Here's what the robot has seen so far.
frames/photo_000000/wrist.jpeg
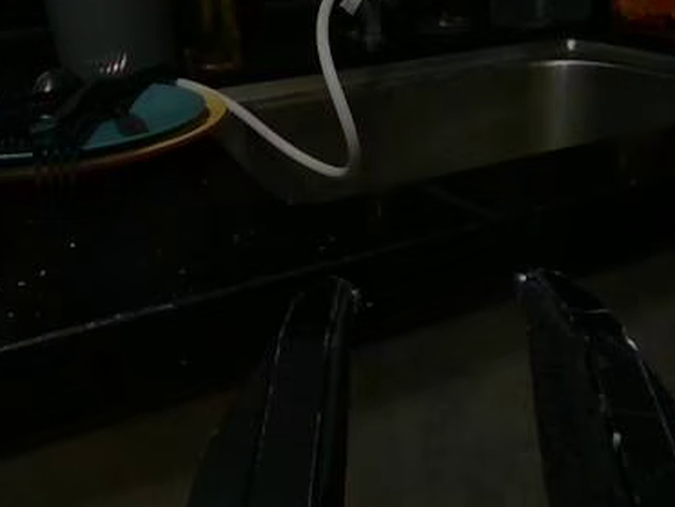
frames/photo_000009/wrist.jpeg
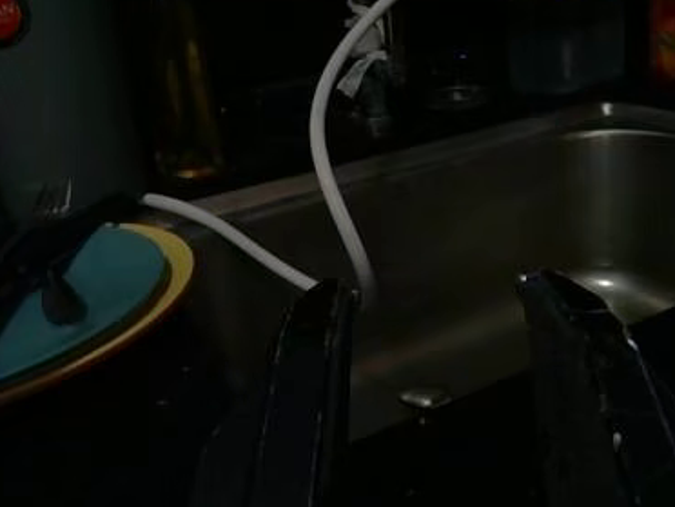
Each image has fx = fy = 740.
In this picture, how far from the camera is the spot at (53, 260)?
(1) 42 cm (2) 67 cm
1
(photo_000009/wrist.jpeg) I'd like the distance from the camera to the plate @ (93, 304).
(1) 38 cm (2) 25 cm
1
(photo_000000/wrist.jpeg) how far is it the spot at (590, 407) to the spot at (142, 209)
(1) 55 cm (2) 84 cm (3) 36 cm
3
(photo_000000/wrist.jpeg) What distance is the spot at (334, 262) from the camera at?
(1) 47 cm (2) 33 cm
2
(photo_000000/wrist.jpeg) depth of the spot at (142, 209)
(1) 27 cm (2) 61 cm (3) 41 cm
3
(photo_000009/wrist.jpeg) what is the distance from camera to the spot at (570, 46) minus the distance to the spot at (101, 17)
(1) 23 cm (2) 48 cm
1
